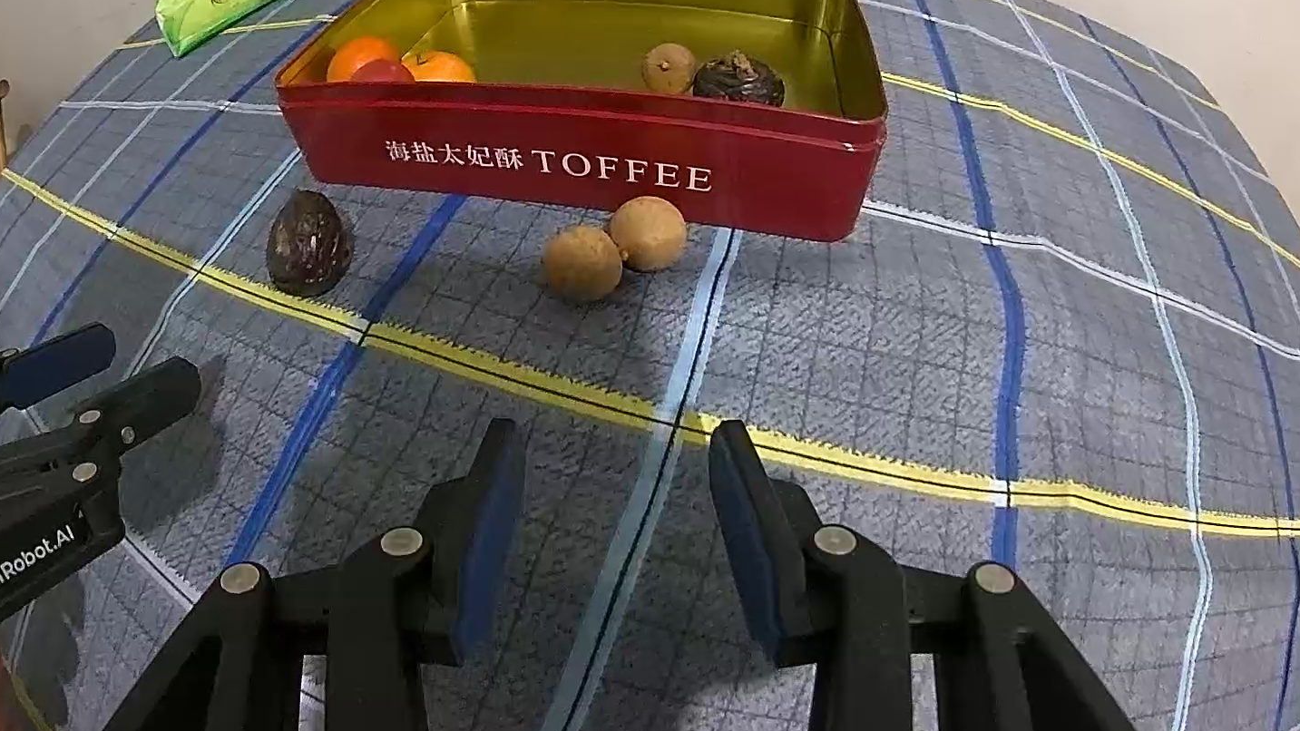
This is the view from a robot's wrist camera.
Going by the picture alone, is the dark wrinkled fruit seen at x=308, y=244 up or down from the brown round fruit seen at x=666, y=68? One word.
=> down
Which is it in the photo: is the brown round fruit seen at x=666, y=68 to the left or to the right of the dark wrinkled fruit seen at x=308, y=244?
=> right
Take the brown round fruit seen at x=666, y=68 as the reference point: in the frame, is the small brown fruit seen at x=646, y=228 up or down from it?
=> down
